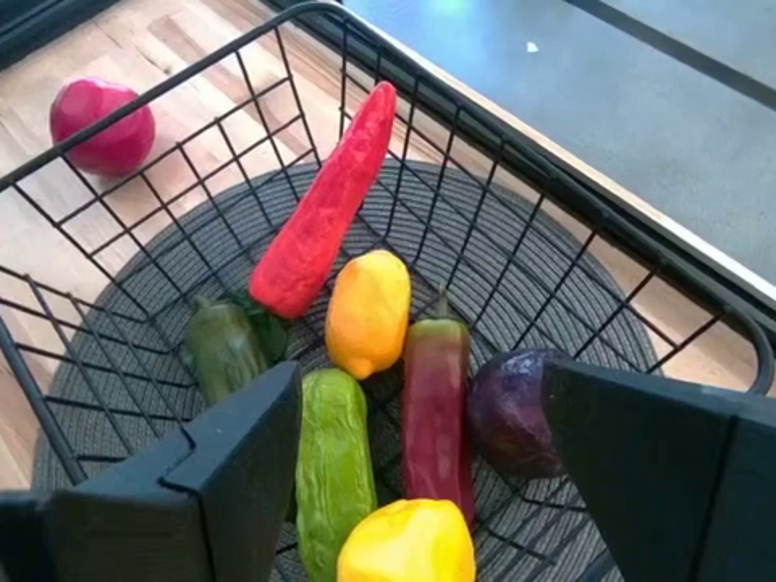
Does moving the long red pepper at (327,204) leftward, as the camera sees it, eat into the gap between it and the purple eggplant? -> no
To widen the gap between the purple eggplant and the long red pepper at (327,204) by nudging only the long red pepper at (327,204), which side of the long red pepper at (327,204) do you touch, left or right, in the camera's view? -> right
